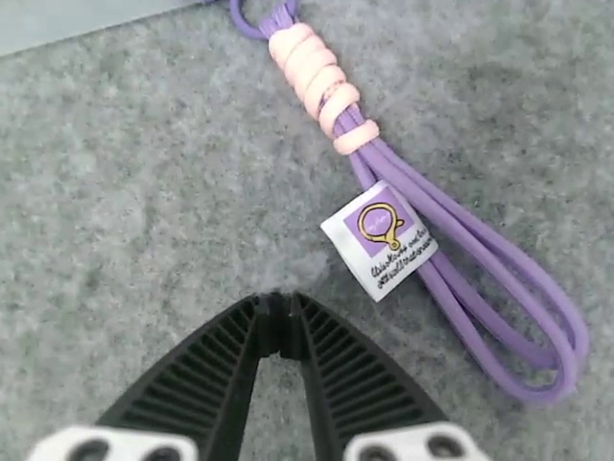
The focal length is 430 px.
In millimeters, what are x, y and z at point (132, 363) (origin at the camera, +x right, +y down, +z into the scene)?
(-55, 40, 131)

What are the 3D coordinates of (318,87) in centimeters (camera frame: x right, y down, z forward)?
(0.1, -4.6, 13.8)

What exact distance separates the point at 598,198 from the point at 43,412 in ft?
0.607

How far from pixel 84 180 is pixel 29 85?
0.123 ft

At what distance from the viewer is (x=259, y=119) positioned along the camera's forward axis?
142 mm

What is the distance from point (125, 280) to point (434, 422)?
0.323ft

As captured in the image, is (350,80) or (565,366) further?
(350,80)

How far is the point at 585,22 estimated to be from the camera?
0.494 ft

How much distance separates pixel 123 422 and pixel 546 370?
0.398 feet

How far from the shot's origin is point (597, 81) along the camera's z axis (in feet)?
0.484

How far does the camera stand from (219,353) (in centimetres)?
10.4

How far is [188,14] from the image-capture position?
0.146 metres

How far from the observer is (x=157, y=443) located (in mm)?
72

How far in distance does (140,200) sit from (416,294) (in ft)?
0.303

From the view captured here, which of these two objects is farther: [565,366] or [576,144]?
[576,144]

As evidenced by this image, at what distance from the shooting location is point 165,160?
0.139 metres

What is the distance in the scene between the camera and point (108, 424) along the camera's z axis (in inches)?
3.08

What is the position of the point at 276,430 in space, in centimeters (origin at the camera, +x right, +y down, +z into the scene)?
(-1.2, 5.9, 12.9)

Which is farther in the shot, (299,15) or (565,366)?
(299,15)

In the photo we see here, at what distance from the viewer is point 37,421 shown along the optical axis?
12.8 centimetres

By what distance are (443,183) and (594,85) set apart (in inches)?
2.49
